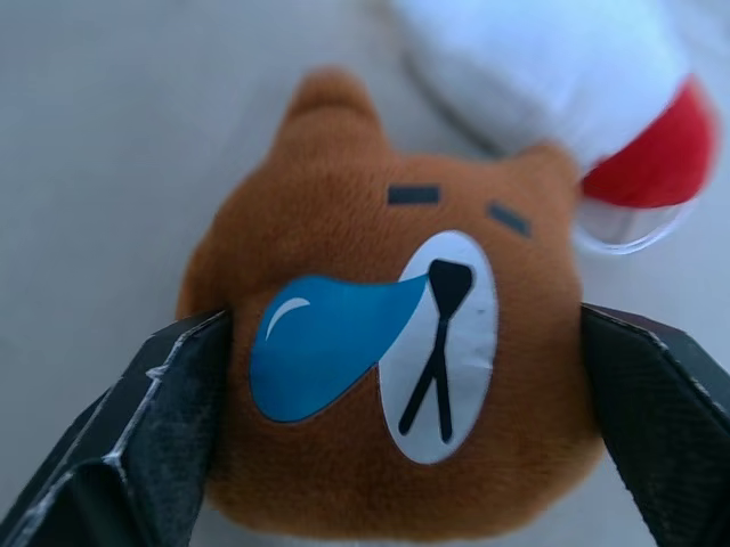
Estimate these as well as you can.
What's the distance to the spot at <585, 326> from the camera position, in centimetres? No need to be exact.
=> 9 centimeters
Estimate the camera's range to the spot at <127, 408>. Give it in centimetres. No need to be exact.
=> 6 centimeters
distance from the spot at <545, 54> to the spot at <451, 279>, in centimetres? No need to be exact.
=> 9 centimeters
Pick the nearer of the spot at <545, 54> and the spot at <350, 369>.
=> The spot at <350, 369>
